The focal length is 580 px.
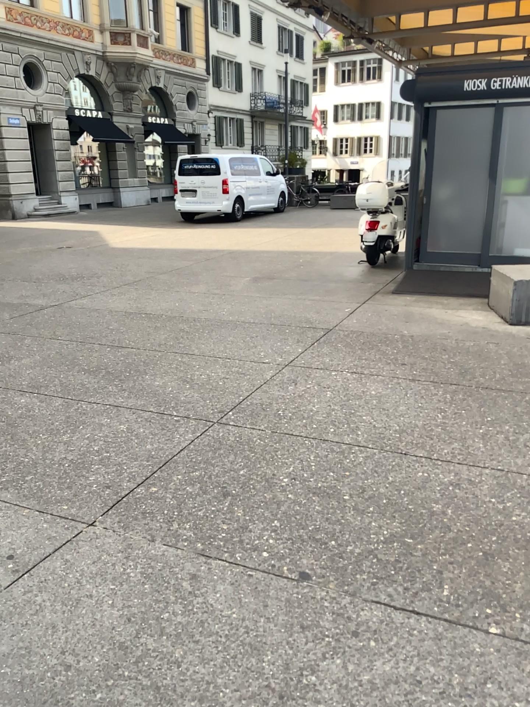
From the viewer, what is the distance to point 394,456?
2.98m

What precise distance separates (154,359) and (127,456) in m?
1.53

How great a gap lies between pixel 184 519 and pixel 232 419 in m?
1.02

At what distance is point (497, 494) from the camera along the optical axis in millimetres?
2588

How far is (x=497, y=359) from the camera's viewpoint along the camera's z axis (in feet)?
14.3

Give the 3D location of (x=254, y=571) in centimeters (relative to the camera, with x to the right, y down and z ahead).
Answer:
(-4, 84, 217)

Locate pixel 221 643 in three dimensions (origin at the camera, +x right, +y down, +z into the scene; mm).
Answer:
(-135, 935, 1835)

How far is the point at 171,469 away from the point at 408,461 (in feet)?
3.89

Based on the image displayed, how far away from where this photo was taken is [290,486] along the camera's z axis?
2.74 metres

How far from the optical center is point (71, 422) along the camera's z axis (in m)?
3.50

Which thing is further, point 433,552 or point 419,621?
point 433,552

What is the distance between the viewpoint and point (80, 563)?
2221mm

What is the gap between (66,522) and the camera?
250 cm

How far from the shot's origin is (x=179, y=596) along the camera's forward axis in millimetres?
2041

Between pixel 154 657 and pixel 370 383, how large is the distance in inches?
98.1

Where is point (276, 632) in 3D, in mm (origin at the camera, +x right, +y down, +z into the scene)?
(39, 920, 1876)

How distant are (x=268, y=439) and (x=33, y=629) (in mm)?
1575

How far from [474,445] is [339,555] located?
3.87ft

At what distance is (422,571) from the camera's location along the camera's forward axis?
2.13m
